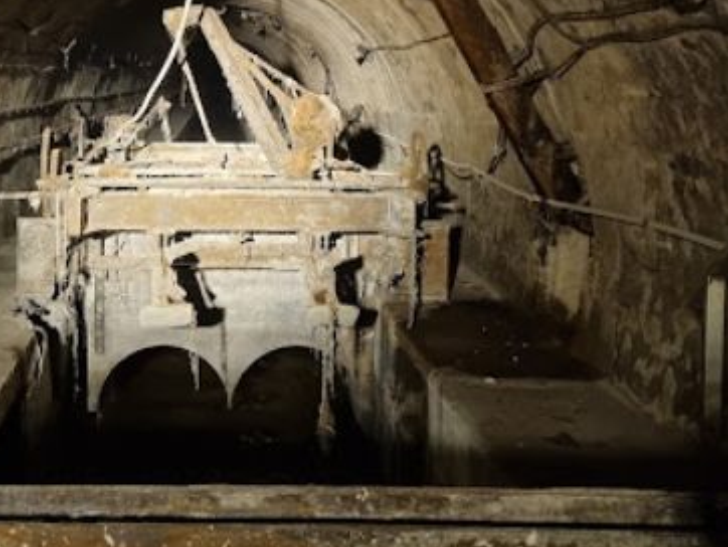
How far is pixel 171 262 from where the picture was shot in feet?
25.1

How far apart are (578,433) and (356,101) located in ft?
31.2

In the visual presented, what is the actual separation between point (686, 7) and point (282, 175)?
4.21 metres

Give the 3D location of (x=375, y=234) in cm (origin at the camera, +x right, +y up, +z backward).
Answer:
(7, 35, -812)

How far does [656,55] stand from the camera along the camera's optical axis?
512 cm

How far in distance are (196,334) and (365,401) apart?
1.64m

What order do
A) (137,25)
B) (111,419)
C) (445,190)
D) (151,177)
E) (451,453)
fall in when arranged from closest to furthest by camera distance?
(451,453) → (151,177) → (111,419) → (445,190) → (137,25)

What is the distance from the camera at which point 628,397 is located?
21.4 ft

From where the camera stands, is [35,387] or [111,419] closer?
[35,387]

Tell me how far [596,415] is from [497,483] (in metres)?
1.21

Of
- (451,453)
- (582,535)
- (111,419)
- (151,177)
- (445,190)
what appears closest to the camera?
(582,535)

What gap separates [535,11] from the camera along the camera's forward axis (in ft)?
20.6

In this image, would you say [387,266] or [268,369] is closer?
[387,266]

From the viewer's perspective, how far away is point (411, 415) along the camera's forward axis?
731 centimetres

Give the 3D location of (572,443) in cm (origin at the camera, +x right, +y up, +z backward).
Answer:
(115, -95, -567)

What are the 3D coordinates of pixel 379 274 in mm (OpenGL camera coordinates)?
(106, 0, -8322)

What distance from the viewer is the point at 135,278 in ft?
26.4

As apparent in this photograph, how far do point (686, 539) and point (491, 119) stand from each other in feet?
22.1

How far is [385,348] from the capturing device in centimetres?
831

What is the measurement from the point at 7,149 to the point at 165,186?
415 cm

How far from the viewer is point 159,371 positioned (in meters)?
11.1

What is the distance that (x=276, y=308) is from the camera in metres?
8.41

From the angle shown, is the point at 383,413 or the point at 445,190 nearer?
the point at 383,413
